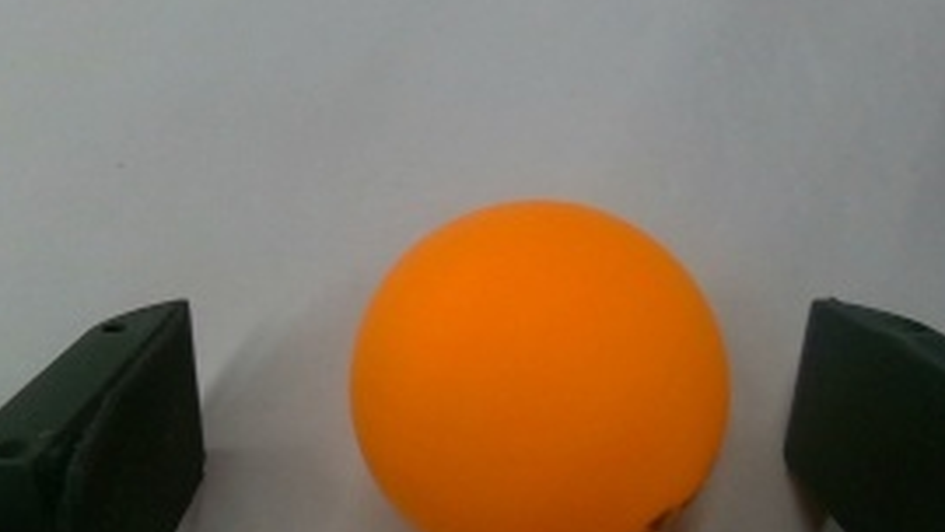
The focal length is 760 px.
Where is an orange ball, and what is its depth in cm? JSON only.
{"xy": [544, 386], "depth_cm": 6.6}
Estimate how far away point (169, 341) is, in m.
0.08
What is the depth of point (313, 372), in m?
0.11
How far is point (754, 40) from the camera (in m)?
0.13
